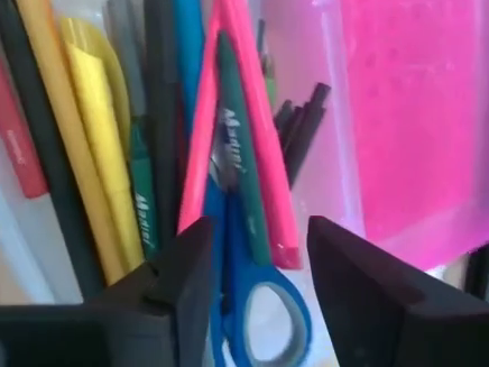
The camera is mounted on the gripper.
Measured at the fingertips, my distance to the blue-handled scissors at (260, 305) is 56mm.
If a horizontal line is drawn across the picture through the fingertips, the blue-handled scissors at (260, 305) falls below it.
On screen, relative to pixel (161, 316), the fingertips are higher.
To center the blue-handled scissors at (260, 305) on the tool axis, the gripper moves 4mm to the right and 50mm down.
